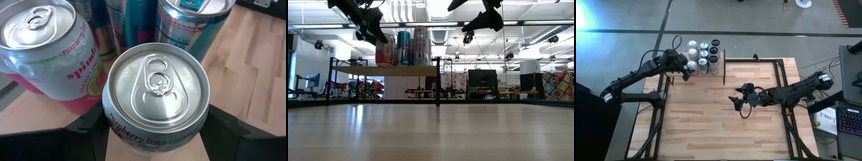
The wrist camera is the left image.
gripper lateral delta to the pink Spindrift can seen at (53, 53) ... Left: 6.8 centimeters.
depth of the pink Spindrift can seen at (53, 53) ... 9.2 centimeters.
